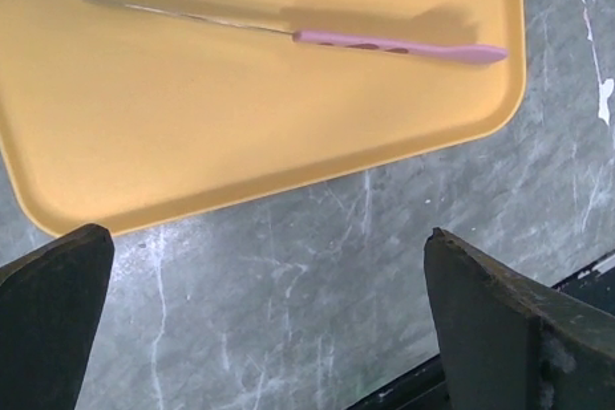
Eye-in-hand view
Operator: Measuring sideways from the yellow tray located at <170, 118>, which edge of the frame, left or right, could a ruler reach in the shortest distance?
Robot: left
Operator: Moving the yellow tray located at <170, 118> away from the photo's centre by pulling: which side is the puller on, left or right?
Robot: left
